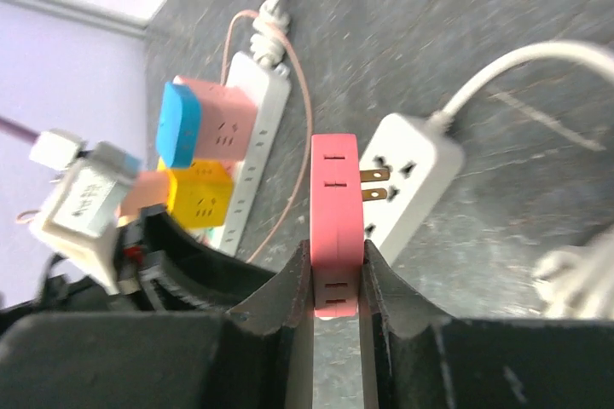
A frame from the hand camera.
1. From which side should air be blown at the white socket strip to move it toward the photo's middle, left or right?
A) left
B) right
B
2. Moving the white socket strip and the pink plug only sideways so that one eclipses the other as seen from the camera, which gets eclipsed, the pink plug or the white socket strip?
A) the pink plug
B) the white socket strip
B
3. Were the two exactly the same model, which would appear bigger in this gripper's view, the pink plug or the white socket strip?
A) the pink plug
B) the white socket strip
A
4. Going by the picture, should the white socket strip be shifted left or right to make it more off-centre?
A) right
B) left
A
